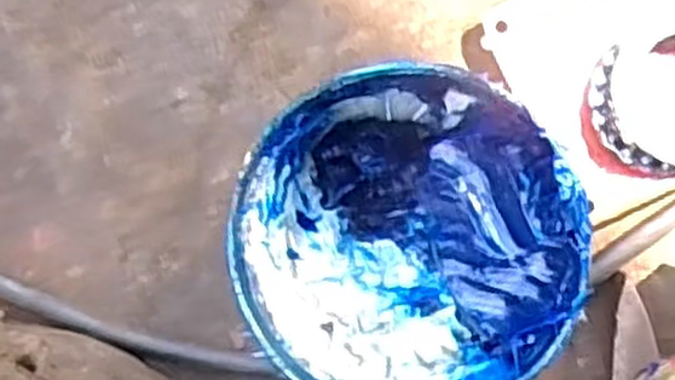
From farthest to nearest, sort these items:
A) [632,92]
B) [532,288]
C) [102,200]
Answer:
[102,200]
[632,92]
[532,288]

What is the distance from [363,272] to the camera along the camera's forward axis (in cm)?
40.8

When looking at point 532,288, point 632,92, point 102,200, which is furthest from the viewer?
point 102,200

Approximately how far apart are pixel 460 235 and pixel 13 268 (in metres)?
0.216

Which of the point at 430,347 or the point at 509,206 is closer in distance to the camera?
the point at 509,206

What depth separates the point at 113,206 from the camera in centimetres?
42.5

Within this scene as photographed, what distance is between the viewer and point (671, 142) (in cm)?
38.4

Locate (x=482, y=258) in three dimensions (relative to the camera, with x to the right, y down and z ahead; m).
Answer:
(0.051, 0.024, 0.329)

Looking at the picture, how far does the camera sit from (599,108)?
0.389 m

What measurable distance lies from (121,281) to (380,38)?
15.9 centimetres

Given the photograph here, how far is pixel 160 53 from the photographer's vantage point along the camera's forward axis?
0.420 m

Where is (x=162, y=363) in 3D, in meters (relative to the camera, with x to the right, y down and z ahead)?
(-0.078, 0.078, 0.427)

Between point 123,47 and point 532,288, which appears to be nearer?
point 532,288

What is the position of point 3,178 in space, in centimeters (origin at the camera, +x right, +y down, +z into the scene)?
(-15.0, -0.5, 43.7)

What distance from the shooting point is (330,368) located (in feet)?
1.143

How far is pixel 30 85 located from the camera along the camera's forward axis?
42.9 cm

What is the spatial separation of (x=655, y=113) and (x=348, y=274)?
0.147 meters

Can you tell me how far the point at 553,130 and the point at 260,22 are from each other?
134 millimetres

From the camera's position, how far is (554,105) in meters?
0.394

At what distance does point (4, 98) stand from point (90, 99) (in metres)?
0.038

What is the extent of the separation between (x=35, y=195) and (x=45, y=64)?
5.8 cm

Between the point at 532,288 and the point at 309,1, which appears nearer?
the point at 532,288

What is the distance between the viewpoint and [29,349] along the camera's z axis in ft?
1.213
